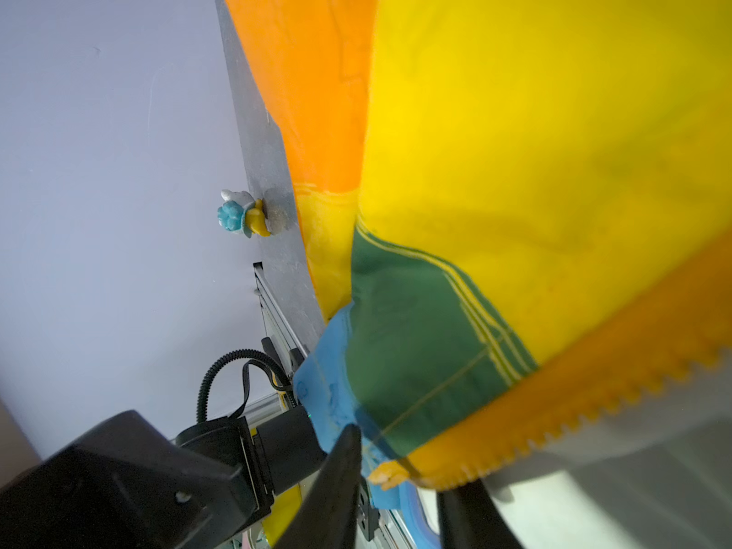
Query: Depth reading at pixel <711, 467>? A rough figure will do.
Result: Approx. 5 centimetres.
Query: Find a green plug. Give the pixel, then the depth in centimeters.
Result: I don't see a green plug.
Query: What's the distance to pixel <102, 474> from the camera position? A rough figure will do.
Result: Approx. 13 centimetres.
